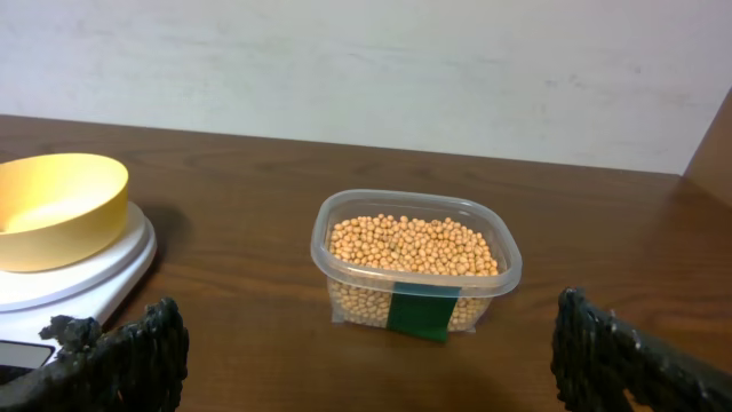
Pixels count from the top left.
Starting from the middle of the photo, should the arm slide right or left to avoid the white scale near [82, 290]?
A: left
B: right
Answer:
B
Taking max over x of the image's centre point and the white scale near [82, 290], which would be picked, the object or the centre?
A: the centre
B: the object
Answer:
A
